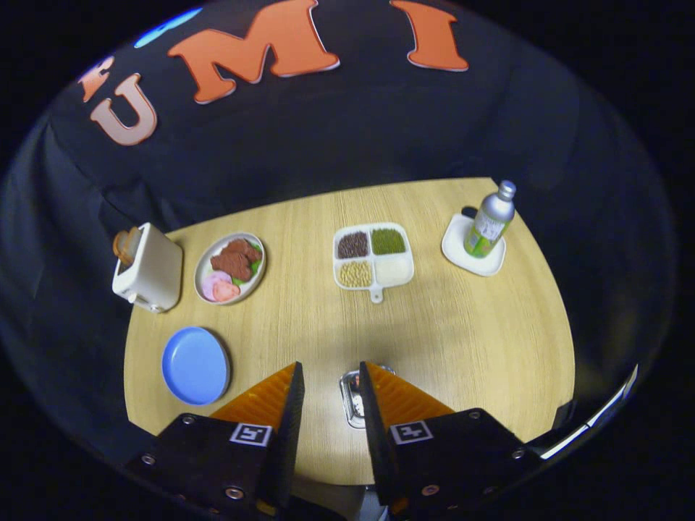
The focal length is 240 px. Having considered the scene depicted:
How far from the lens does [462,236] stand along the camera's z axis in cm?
46.6

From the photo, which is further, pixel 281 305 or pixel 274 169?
pixel 274 169

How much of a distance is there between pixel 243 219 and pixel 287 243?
20.6cm

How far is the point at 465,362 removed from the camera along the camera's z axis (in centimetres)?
33.4

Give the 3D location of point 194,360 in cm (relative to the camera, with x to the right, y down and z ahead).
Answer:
(-32.8, 24.8, 39.1)

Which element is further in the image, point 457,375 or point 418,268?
point 418,268

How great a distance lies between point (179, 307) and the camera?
49.0 cm

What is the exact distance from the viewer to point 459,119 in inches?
17.13

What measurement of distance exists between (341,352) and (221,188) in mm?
675

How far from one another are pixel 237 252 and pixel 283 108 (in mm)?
415

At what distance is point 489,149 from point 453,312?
516mm

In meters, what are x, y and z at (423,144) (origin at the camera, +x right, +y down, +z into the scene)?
(0.199, -0.342, 0.520)

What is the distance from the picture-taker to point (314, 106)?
432 millimetres

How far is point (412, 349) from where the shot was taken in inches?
14.38

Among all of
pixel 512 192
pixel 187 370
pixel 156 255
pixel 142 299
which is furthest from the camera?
pixel 156 255

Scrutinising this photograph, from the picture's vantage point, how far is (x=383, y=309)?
414 millimetres

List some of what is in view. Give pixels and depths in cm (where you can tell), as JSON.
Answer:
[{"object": "toaster", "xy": [149, 269], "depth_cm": 41.9}, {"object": "wooden table", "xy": [455, 340], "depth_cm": 35.8}, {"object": "blue plate", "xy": [195, 365], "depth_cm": 38.4}, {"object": "bottle", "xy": [489, 221], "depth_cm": 33.4}, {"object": "divided tray", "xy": [373, 257], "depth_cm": 47.1}, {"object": "wire cutlery holder", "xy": [351, 396]}]

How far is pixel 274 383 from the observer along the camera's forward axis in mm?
108
